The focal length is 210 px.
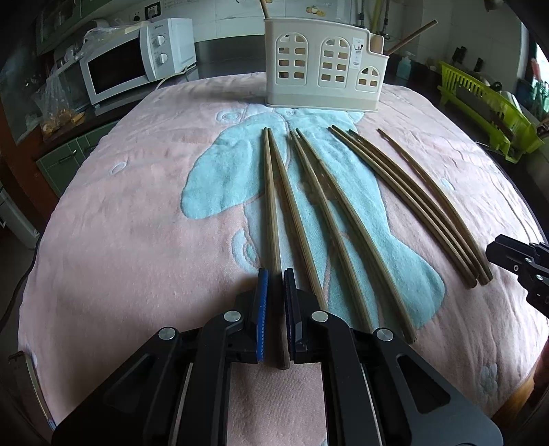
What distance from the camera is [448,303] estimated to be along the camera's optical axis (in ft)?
0.36

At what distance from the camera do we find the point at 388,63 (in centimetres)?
80.1

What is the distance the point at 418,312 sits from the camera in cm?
11.0

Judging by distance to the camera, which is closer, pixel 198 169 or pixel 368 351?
pixel 368 351

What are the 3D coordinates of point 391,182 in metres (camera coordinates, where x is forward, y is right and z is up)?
(0.181, 0.112, 0.039)

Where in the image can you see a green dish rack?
[487, 103]

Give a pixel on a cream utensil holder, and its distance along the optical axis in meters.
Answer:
[322, 82], 0.256 meters

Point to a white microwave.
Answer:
(137, 65)

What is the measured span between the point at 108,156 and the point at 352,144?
32.6 centimetres

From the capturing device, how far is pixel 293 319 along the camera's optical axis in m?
0.08

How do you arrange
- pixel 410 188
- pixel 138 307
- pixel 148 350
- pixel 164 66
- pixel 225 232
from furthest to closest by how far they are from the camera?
pixel 164 66 > pixel 410 188 > pixel 225 232 > pixel 138 307 > pixel 148 350

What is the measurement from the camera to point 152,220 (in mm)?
154

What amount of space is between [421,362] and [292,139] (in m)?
0.23

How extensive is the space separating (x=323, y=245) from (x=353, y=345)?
8.7cm

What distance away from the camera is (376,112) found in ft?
0.98

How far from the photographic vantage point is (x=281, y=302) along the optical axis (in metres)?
0.12

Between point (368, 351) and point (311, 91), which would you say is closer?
point (368, 351)

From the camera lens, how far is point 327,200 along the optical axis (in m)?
0.17

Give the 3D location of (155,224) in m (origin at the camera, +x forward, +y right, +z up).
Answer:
(0.152, -0.098, -0.002)

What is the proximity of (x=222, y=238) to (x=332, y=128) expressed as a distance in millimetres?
190
